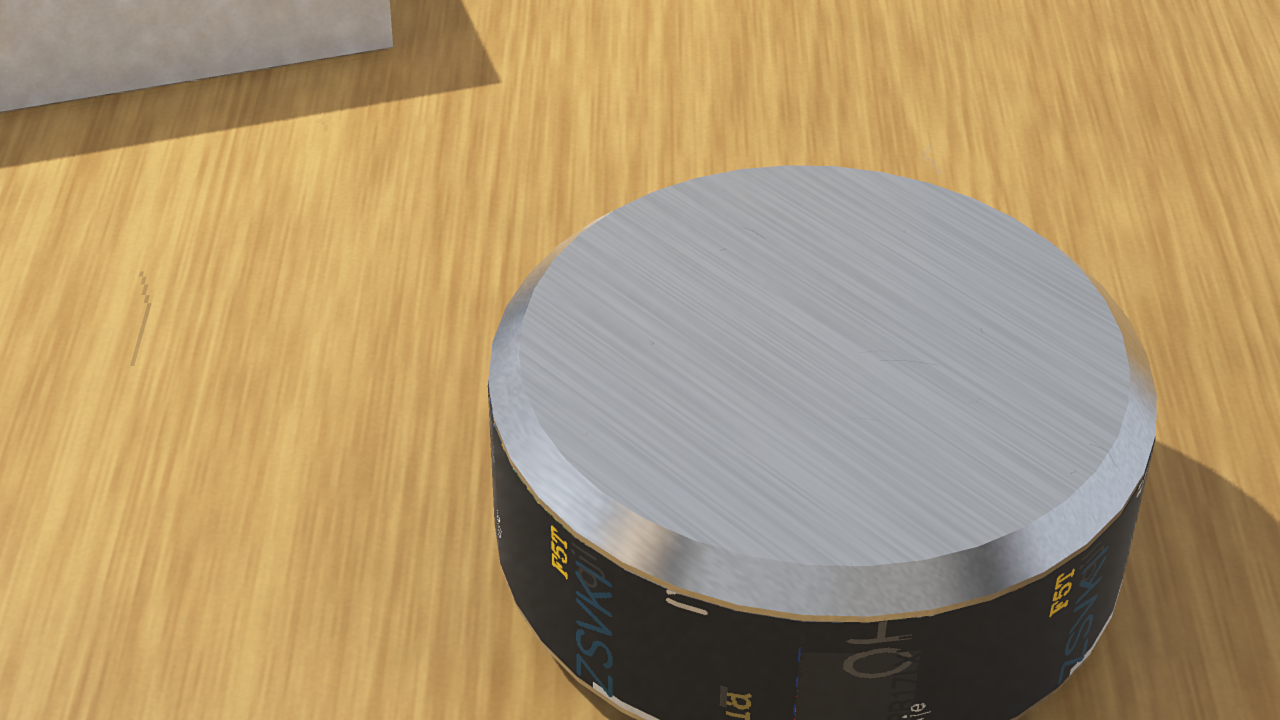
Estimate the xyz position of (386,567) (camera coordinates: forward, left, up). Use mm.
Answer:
(290, 34, -28)

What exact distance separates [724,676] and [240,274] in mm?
122

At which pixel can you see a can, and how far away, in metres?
(816, 452), 0.257 metres

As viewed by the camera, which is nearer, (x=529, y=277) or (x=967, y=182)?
(x=529, y=277)

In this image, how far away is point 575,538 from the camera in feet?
0.830

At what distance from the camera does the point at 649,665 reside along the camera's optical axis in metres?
0.257

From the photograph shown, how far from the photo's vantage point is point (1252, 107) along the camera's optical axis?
0.374m

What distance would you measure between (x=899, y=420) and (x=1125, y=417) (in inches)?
1.09

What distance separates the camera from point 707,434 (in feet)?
0.850

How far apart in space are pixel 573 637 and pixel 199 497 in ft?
0.214

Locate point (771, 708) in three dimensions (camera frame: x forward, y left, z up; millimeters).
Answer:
(254, -16, -41)

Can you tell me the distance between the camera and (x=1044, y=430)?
26.0 cm

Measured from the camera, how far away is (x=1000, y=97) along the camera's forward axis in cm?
37.6

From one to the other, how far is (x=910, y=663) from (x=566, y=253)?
0.074 meters

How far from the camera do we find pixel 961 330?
274 millimetres

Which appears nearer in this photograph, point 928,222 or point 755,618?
point 755,618

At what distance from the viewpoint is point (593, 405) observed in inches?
10.35
